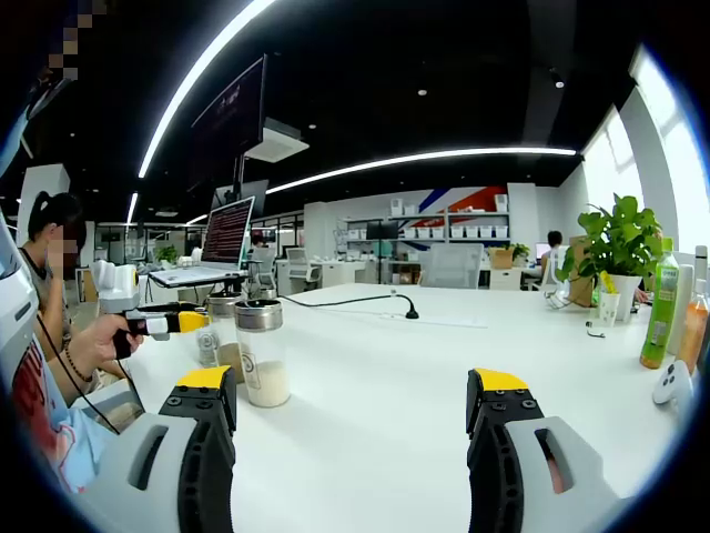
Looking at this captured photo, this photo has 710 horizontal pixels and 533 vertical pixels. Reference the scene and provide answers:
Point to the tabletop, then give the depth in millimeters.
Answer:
[399,389], 273 millimeters

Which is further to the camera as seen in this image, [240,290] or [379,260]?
[379,260]

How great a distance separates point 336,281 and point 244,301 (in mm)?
3600

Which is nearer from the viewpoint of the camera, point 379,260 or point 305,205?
point 379,260

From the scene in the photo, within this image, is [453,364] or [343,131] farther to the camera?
[343,131]

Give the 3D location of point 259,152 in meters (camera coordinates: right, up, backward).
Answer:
(-1.457, 1.753, -3.133)

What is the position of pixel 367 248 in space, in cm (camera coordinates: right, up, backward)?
(38.0, 43.7, -593.2)

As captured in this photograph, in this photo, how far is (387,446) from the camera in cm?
16.8

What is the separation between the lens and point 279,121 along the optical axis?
2.53 m

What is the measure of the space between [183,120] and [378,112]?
2.58m

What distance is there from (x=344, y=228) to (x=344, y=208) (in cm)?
52.8

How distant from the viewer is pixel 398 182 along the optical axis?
5.33m

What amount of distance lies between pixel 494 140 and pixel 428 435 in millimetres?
4135

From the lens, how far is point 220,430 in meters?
0.06

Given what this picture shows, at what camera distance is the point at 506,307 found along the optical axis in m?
0.65

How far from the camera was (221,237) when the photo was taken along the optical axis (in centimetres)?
76.7

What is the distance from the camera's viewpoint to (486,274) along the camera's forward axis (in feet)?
10.42

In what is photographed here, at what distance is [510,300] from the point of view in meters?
0.75
